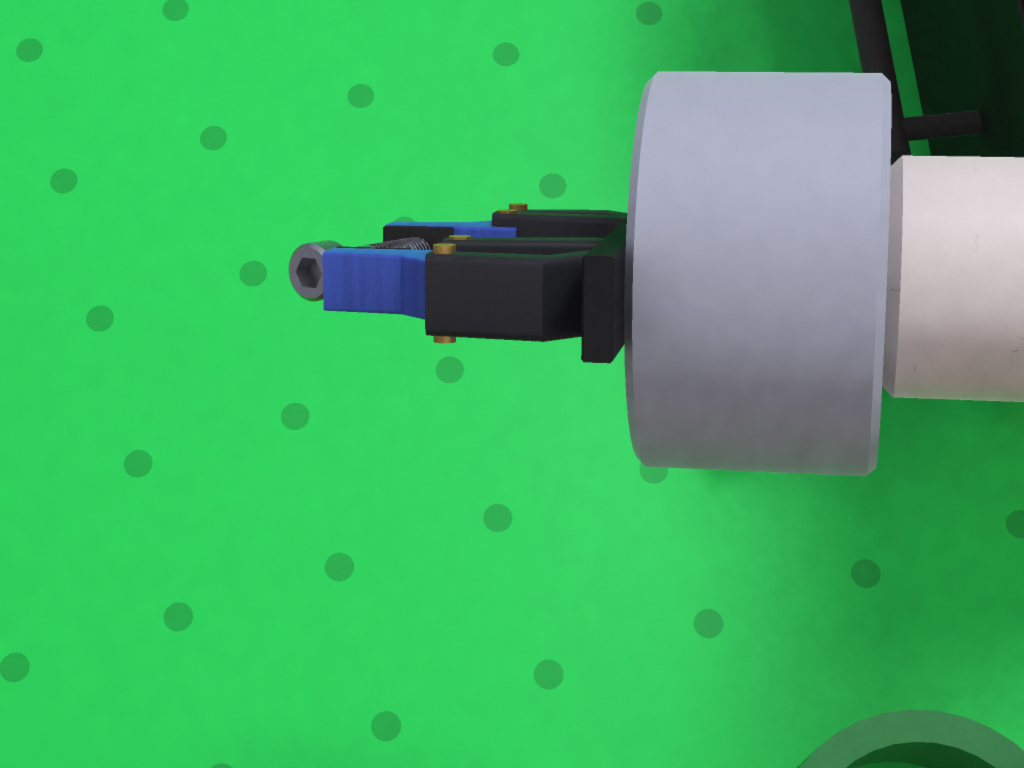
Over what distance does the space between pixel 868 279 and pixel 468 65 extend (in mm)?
388

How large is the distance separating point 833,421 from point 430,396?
0.322m

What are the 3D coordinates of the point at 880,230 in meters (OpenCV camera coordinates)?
(0.069, -0.029, 0.350)

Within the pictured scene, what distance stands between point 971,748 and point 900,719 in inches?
0.92

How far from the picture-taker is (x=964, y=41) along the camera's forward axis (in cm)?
63.4

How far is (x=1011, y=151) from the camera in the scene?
0.594 metres

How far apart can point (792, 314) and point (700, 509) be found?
310mm

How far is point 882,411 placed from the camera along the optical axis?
668 millimetres

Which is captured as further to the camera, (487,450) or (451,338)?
(487,450)

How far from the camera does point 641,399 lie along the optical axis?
36.7 cm

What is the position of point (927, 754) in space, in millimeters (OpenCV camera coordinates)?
(135, 120, 605)

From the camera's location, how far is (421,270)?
368 mm

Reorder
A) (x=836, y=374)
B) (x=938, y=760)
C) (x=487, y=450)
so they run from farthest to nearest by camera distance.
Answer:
(x=487, y=450) > (x=938, y=760) > (x=836, y=374)

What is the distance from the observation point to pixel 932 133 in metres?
0.624

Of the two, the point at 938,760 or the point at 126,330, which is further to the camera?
the point at 126,330

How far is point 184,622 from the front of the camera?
2.118 feet

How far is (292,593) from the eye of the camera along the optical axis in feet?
2.128

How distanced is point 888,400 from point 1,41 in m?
0.363

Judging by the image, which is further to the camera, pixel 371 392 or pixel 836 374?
pixel 371 392

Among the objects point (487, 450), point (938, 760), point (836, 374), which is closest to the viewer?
point (836, 374)

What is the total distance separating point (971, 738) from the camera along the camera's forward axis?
0.583 metres

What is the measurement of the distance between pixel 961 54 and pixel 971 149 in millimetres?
33

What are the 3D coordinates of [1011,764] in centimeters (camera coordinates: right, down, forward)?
(15.5, 11.8, 58.0)
